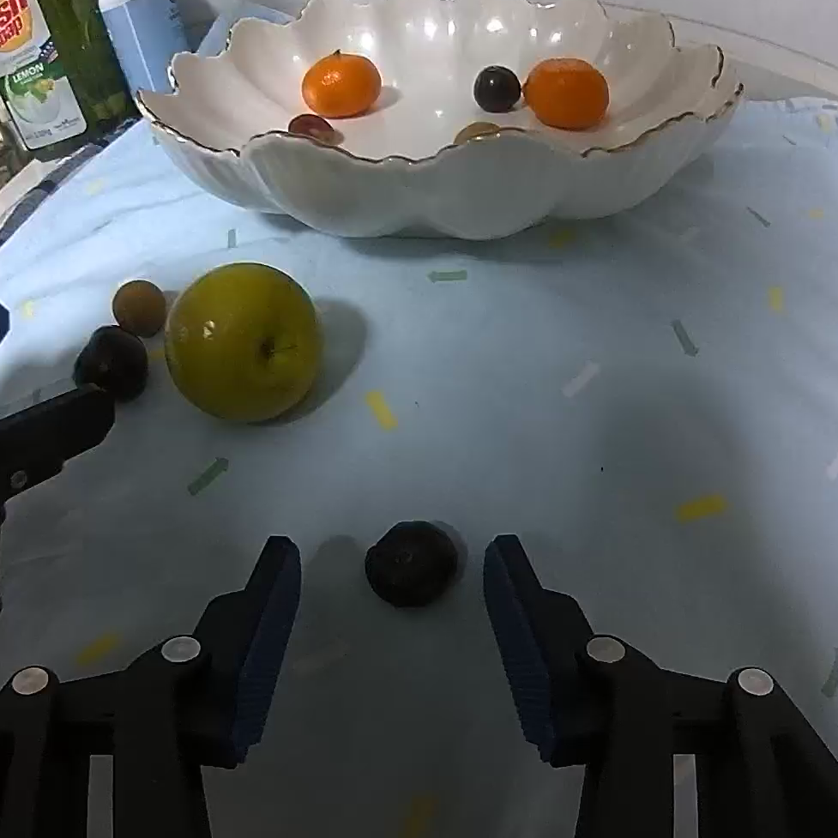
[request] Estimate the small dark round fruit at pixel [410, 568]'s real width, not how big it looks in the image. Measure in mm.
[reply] about 23 mm
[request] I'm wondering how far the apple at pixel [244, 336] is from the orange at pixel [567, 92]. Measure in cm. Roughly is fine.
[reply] about 21 cm
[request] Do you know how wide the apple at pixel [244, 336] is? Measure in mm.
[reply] about 46 mm
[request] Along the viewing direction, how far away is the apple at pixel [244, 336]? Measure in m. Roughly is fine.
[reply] about 0.14 m
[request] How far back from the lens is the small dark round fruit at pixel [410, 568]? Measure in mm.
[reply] about 121 mm
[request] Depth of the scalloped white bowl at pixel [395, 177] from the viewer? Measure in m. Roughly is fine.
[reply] about 0.14 m
